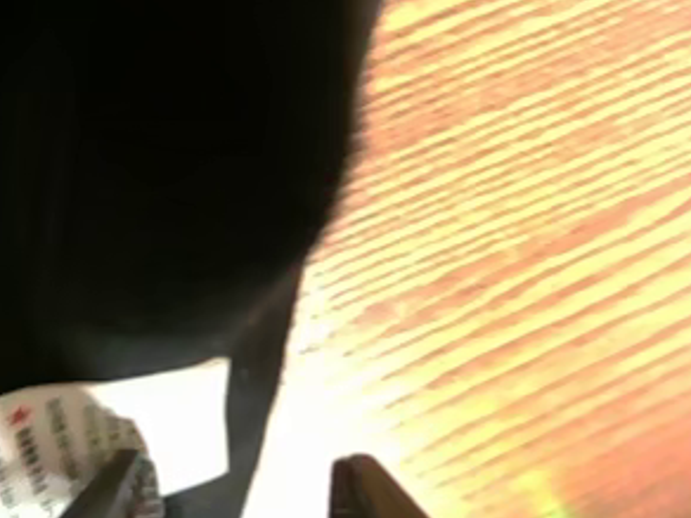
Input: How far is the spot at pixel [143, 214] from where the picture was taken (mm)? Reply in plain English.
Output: The image puts the spot at pixel [143, 214] at a depth of 104 mm.
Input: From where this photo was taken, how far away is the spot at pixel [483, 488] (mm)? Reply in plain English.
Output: In camera coordinates, the spot at pixel [483, 488] has a depth of 194 mm.
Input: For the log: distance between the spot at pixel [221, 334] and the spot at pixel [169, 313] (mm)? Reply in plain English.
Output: The distance of the spot at pixel [221, 334] from the spot at pixel [169, 313] is about 11 mm.
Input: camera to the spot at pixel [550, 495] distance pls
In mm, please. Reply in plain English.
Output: In camera coordinates, the spot at pixel [550, 495] has a depth of 210 mm.
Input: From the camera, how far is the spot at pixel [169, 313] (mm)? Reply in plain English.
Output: The camera's distance to the spot at pixel [169, 313] comes out to 116 mm.
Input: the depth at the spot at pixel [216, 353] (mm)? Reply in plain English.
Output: Seen from the camera, the spot at pixel [216, 353] lies at a depth of 126 mm.
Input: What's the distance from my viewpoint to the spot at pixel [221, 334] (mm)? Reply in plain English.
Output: The spot at pixel [221, 334] appears at a camera distance of 124 mm.
